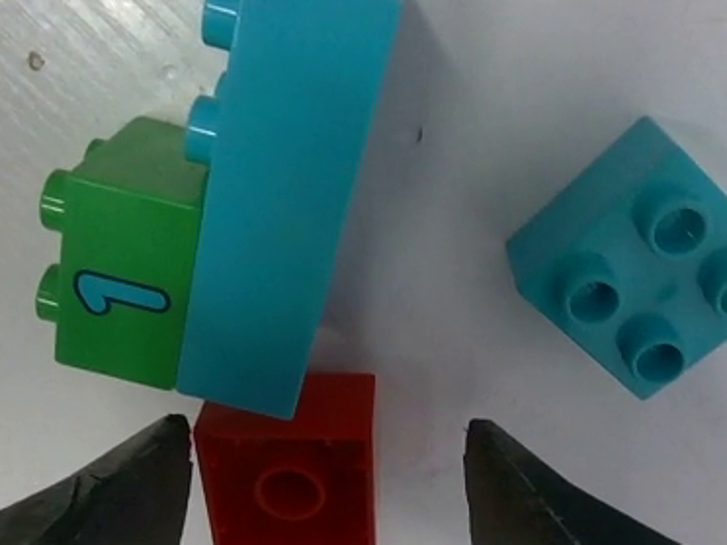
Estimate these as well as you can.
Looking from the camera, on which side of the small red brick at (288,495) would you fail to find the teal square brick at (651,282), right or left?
left
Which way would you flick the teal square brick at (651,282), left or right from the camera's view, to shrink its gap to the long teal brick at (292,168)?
left
